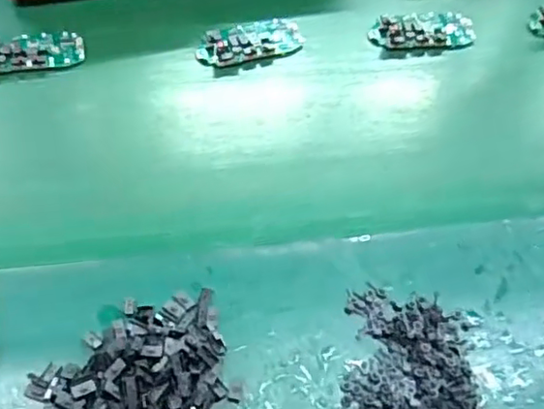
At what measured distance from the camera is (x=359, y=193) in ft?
1.543

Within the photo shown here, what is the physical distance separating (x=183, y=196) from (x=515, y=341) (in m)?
0.250

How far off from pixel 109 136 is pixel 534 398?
0.356 meters

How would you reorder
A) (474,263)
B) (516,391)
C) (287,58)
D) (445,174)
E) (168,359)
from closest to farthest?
(168,359) < (516,391) < (474,263) < (445,174) < (287,58)

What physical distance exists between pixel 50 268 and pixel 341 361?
0.204m

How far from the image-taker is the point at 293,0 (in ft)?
2.141

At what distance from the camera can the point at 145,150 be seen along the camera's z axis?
0.480 metres

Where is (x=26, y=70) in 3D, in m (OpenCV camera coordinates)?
(-0.214, -0.116, 0.510)

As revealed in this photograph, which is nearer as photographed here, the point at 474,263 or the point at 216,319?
the point at 216,319

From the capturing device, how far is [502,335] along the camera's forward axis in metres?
0.411

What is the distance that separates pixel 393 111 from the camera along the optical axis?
1.754 ft

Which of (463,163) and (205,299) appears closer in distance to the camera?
(205,299)

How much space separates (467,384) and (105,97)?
35.3cm

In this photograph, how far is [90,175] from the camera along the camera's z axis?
46.0 cm

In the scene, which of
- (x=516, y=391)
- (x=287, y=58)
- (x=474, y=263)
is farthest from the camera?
(x=287, y=58)

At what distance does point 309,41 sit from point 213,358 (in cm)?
33.5

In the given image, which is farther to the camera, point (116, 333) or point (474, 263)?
point (474, 263)

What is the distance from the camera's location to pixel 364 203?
0.464 metres

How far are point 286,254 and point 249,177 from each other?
0.253 feet

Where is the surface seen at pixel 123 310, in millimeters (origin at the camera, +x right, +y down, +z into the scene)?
(-98, 69, 383)

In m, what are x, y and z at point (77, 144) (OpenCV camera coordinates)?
(-0.157, -0.048, 0.473)

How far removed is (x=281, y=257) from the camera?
0.422 m

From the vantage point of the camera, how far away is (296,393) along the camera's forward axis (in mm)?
369
